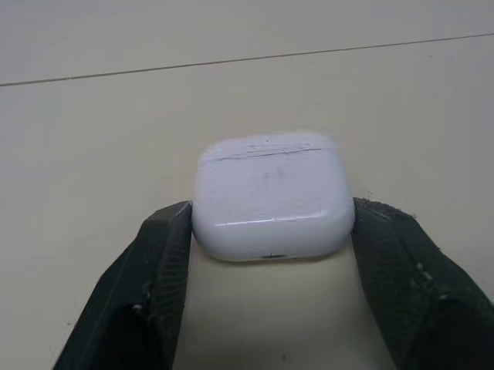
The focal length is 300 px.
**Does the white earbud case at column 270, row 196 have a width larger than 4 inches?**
No.

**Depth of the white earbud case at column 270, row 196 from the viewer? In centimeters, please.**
About 9.0 centimeters.

